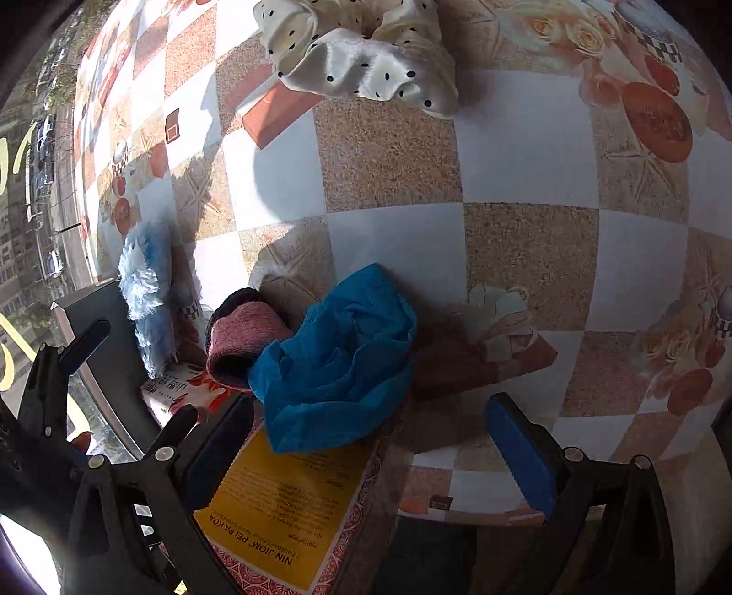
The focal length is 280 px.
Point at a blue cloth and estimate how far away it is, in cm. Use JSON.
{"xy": [326, 385], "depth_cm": 8.9}
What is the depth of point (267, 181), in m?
0.137
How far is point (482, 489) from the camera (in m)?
0.188
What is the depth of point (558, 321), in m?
0.118
